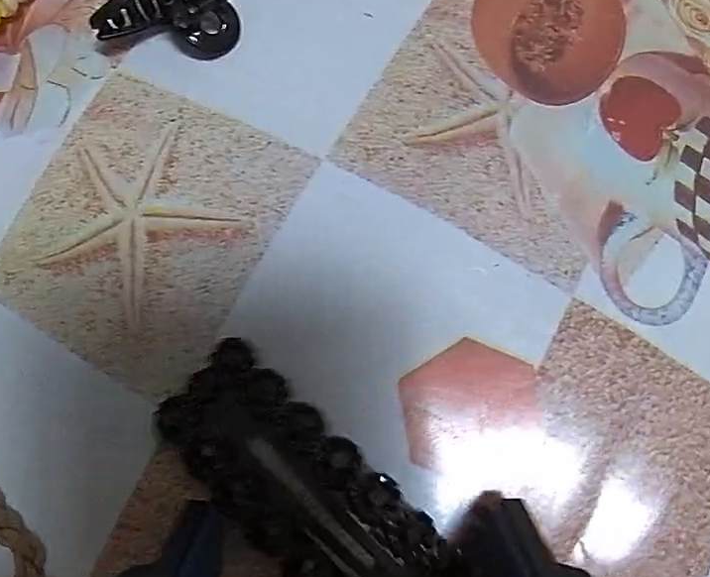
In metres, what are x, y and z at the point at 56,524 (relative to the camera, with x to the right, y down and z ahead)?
(-0.068, 0.052, 0.118)

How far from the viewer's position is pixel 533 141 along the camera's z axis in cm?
13.9

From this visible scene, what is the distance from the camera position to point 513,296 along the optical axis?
0.426ft

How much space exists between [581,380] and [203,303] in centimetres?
8.4

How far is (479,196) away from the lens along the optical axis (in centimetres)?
13.5

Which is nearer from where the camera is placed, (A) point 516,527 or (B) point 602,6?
(A) point 516,527

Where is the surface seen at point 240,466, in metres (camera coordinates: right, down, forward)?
(-0.023, 0.035, 0.115)

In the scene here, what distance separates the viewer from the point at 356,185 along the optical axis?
13.6 cm

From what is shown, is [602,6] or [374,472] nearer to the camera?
[374,472]

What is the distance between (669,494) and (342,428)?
0.249ft

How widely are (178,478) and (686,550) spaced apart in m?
0.116

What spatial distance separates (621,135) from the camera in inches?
5.51

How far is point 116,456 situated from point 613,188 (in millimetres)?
129

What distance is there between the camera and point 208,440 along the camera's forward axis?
11.7 centimetres

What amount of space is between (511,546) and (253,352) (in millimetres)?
65

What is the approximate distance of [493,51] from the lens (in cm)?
14.5

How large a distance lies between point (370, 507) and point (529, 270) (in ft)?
0.201

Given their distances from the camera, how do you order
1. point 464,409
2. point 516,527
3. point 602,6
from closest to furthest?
point 516,527 → point 464,409 → point 602,6

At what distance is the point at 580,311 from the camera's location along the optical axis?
0.129 m

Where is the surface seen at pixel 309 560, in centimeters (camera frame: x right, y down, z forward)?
(-0.9, 5.3, 11.1)

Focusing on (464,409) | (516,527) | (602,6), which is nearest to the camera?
(516,527)

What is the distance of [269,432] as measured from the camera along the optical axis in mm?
118

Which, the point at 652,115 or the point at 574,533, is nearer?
the point at 574,533
